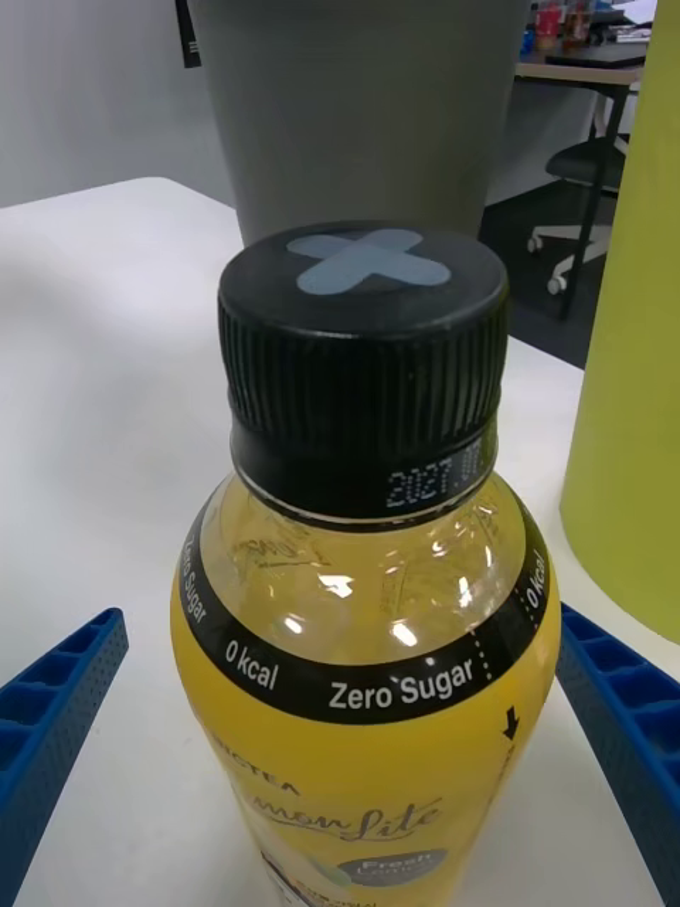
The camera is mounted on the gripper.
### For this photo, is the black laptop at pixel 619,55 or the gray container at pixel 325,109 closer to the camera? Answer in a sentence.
Depth-wise, of the black laptop at pixel 619,55 and the gray container at pixel 325,109, the nearer is the gray container.

